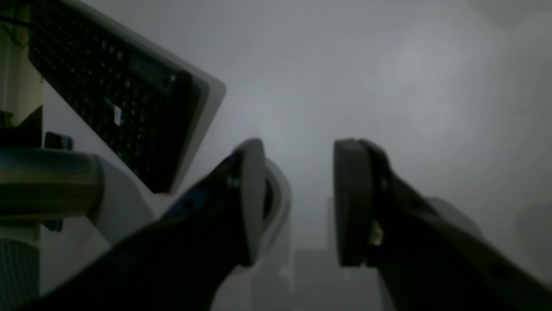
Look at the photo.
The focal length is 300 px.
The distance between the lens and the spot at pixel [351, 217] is 87 mm.
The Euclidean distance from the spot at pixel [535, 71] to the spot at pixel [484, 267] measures 144 mm.
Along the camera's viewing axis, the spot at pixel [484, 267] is 55 mm out.
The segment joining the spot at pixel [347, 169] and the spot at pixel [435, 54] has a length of 128 mm.
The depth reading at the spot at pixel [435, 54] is 175 mm.
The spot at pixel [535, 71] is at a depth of 144 mm.
